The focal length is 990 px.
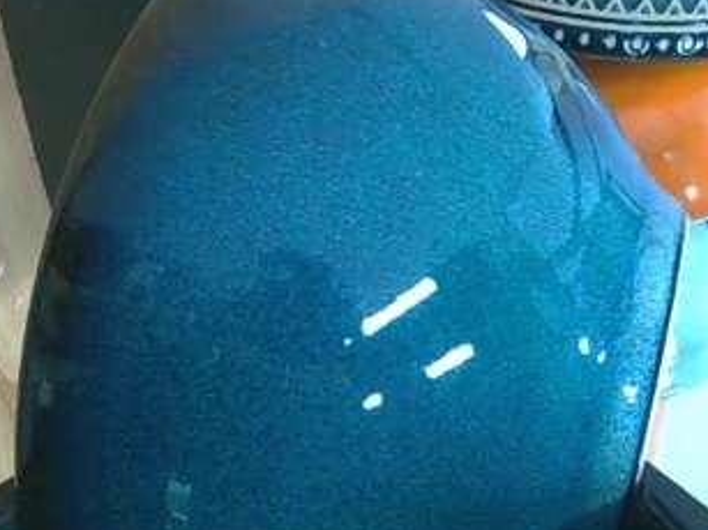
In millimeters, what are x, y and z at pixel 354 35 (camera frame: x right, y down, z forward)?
(0, -26, 115)

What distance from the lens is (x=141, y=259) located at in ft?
0.34

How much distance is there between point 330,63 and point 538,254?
0.03 m

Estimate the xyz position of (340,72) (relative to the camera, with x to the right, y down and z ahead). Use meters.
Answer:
(-0.001, -0.021, 0.111)

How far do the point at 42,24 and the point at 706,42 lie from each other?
183mm

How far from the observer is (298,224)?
0.342 feet

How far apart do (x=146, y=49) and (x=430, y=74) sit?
0.03 m

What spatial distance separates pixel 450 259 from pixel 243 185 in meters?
0.02

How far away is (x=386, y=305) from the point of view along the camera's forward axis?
0.10 meters

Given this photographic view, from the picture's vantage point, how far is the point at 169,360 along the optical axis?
0.335 feet

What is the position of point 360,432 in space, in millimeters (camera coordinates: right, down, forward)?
(1, 18, 104)

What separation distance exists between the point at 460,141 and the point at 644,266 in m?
0.03

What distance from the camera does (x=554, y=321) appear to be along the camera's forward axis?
0.365 ft

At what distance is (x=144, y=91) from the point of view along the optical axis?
111mm

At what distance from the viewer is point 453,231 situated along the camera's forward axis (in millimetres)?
108

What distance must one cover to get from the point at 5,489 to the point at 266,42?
63mm

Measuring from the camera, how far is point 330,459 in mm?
104

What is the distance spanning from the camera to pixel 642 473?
4.86 inches
